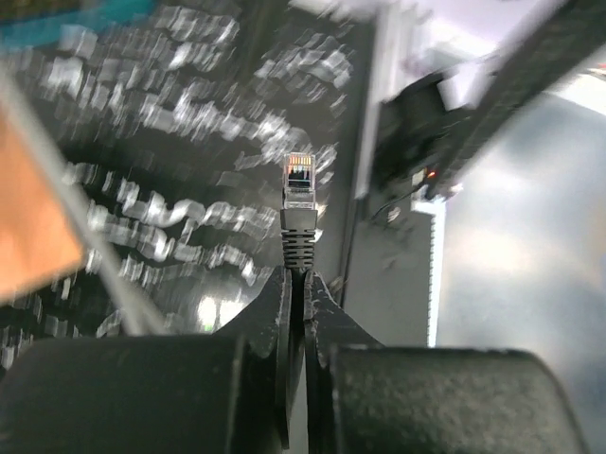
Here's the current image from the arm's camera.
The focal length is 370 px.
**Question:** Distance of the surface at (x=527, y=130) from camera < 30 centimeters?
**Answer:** No.

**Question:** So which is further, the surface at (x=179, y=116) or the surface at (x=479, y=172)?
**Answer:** The surface at (x=479, y=172).

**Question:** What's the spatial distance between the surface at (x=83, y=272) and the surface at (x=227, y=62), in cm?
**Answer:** 33.3 centimeters.

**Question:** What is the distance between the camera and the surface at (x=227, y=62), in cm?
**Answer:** 51.5 centimeters.

